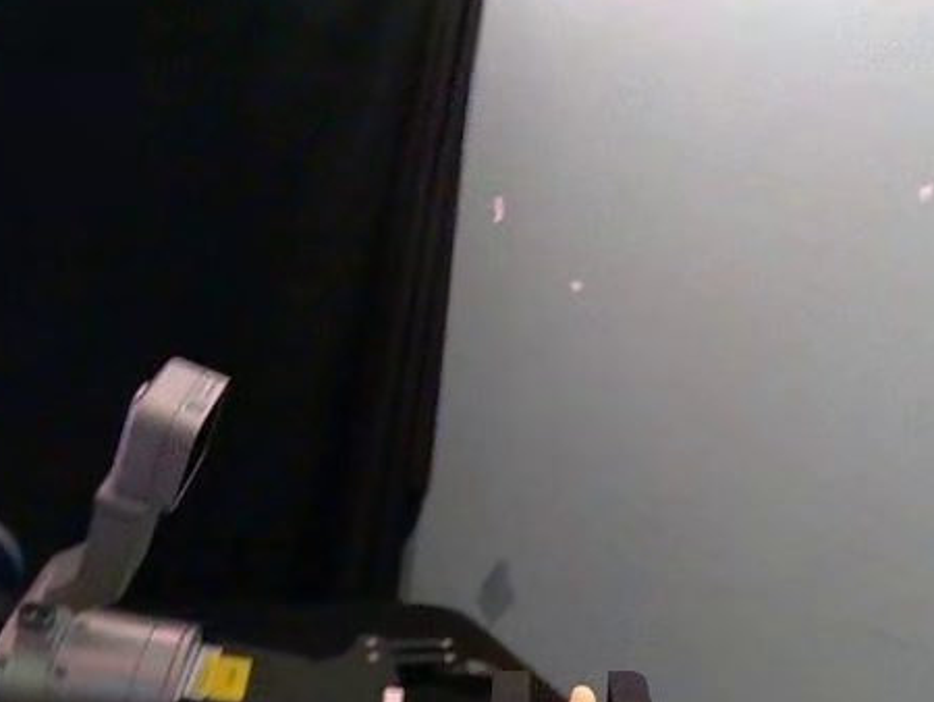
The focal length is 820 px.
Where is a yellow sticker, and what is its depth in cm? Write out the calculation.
Location: (225, 678)
Edges: (199, 672), (248, 682)
Span in pixels = √((248 − 199)² + (682 − 672)²) = 50 px
True span ≈ 2.2 cm
Depth = focal length × true span / span in pixels = 820 × 2.2 / 50 = 36.1 cm
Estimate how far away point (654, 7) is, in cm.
71.7
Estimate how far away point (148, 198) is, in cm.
86.7
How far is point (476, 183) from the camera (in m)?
0.982
